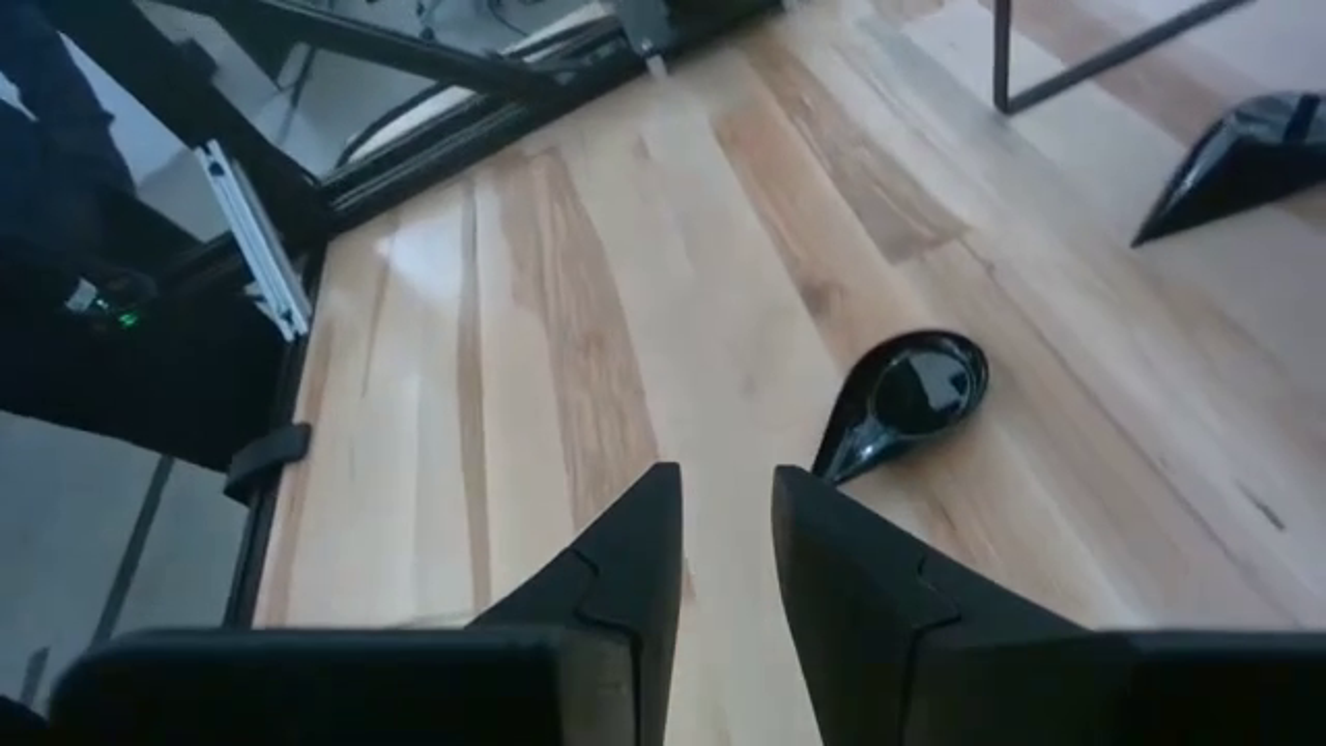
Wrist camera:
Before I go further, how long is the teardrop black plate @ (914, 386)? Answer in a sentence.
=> It measures roughly 68 millimetres.
